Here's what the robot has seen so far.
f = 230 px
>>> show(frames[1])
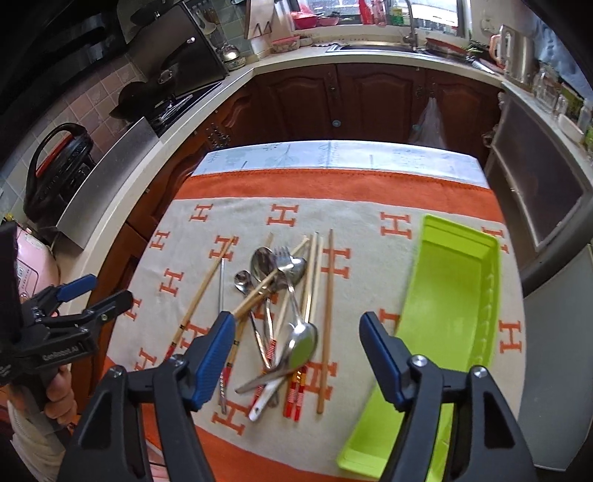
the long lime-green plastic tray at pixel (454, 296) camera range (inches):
9.2
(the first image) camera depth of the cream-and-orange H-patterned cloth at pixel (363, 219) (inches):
12.6
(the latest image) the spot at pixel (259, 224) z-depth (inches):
14.2
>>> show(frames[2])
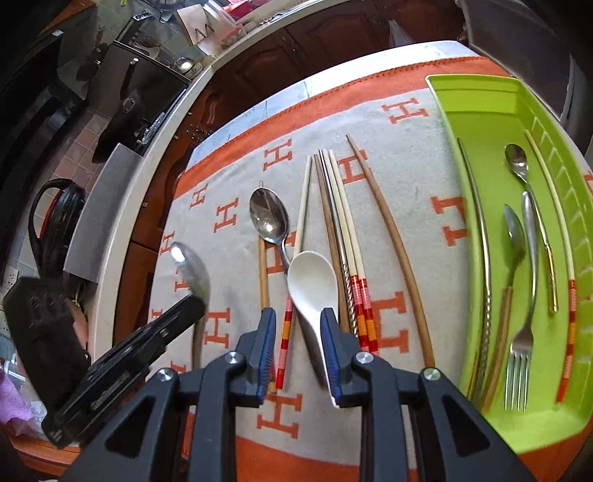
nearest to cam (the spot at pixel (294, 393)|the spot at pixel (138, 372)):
spot at pixel (138, 372)
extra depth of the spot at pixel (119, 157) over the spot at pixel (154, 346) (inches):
11.1
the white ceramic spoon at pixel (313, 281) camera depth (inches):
6.9
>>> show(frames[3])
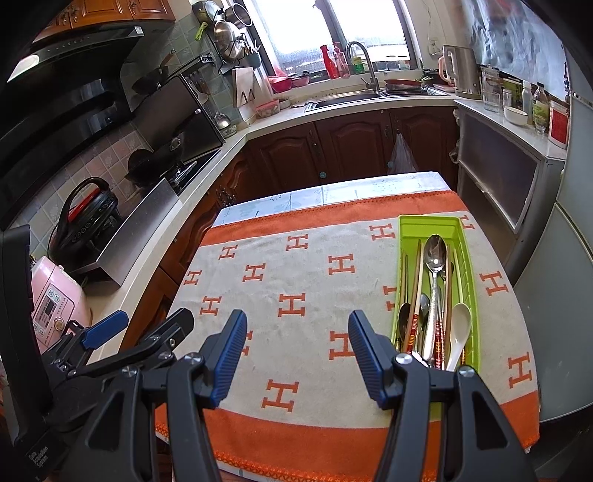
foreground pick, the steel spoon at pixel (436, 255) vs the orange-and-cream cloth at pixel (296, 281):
steel spoon
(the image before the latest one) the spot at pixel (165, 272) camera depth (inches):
13.7
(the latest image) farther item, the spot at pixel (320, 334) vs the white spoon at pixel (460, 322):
spot at pixel (320, 334)
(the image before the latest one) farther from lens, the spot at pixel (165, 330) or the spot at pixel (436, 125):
spot at pixel (436, 125)
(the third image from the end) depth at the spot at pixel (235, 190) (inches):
16.5
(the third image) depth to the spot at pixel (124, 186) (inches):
33.8
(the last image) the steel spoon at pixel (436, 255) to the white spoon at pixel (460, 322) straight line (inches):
4.6
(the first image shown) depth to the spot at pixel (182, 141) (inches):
19.5
